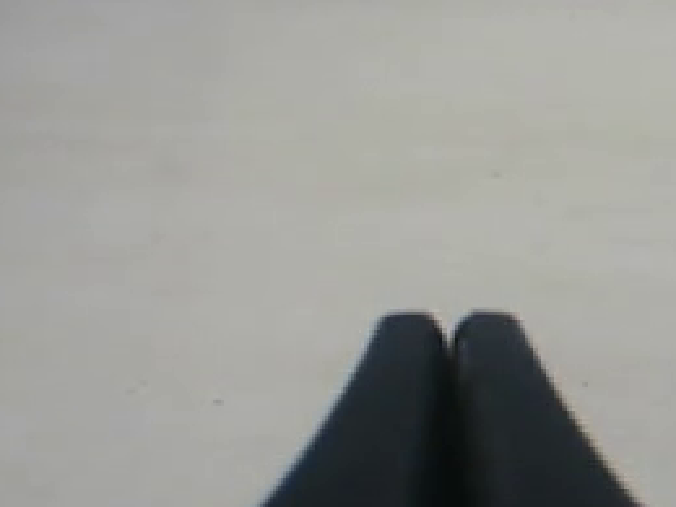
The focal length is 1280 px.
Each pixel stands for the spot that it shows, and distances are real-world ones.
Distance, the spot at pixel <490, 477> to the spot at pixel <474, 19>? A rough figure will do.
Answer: 56 centimeters.
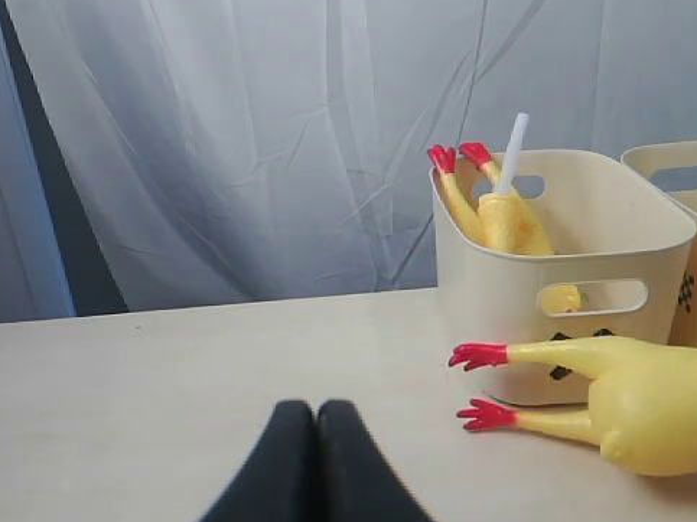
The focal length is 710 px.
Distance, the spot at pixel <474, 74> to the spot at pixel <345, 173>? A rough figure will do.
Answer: 19 centimeters.
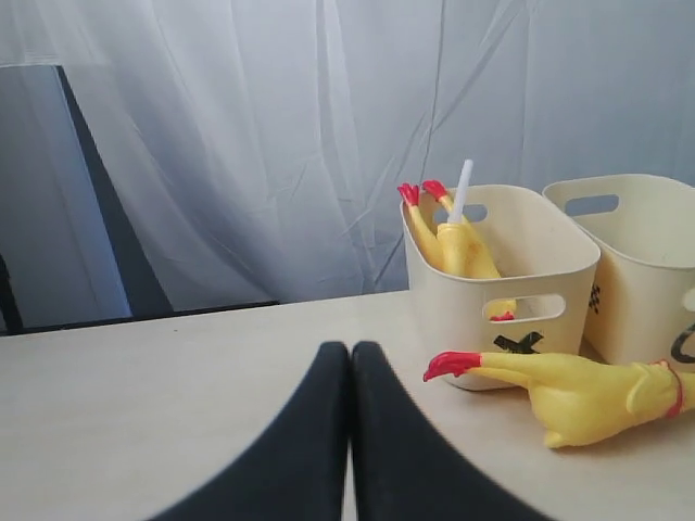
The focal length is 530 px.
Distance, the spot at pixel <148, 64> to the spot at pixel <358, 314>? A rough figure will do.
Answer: 47 centimeters.
